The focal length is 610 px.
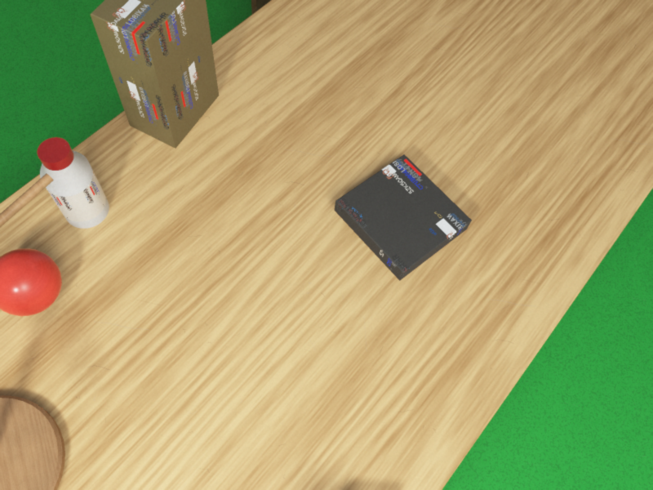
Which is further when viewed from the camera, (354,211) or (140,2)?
(354,211)

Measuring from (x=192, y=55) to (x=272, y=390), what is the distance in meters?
0.37

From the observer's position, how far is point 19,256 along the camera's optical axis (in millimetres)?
583

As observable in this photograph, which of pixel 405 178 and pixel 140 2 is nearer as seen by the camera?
pixel 140 2

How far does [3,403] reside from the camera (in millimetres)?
568

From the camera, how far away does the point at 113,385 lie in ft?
1.96

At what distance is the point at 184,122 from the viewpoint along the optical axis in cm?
71.7

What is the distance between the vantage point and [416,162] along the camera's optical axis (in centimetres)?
74.0

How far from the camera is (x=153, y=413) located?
58.6cm

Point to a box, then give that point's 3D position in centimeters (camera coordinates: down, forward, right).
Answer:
(159,63), at (-18.2, 61.2, -16.7)

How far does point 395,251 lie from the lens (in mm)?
657

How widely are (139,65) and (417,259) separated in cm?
34.9

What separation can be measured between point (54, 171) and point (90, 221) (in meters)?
0.09

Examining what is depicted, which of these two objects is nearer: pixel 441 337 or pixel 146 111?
pixel 441 337

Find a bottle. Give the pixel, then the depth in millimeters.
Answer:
(73, 184), 603 millimeters

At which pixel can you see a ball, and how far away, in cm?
(28, 282), 57.5 cm

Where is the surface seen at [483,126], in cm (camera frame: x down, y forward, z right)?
(-14.9, 77.1, 19.8)

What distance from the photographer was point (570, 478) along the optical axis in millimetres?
1427

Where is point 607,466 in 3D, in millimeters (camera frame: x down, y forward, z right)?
(523, 1444, 664)

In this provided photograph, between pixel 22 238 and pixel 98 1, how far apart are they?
1.65 metres
